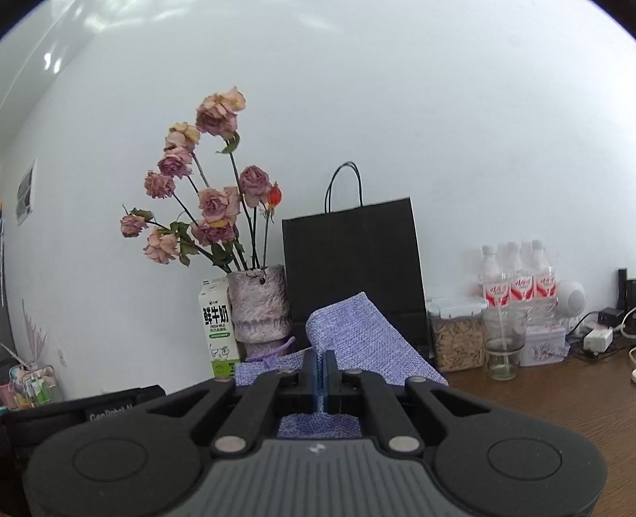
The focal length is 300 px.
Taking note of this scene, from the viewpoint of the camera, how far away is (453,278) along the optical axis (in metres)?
0.590

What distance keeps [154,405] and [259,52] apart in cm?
91.2

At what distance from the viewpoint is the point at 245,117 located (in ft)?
2.194

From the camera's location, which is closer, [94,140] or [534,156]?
[534,156]

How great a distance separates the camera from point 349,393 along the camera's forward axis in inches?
3.64

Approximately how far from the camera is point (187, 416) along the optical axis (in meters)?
0.064

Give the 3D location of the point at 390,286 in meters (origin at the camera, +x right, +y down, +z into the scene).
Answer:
(0.127, -0.001, 0.514)

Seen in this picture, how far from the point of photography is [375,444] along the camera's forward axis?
0.056 m

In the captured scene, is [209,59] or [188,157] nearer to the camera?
[188,157]

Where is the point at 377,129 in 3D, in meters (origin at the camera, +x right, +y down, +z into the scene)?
(0.132, -0.356, 0.593)

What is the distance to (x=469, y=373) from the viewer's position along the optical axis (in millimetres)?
486

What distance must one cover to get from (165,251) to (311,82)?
53.6cm

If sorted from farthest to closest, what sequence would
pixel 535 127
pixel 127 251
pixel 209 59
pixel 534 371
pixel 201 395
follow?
pixel 127 251, pixel 209 59, pixel 535 127, pixel 534 371, pixel 201 395

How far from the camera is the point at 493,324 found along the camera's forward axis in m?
0.450

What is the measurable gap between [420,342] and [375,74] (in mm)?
620

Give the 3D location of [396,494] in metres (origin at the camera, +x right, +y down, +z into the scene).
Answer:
(0.013, 0.036, 0.041)

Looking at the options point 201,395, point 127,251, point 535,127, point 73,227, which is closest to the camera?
point 201,395

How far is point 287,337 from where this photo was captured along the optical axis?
0.606 meters

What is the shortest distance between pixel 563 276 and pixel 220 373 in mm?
838

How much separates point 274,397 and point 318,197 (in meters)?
0.609

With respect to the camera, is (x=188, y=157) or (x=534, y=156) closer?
(x=188, y=157)

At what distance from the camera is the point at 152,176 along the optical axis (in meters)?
0.517

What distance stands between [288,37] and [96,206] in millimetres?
894
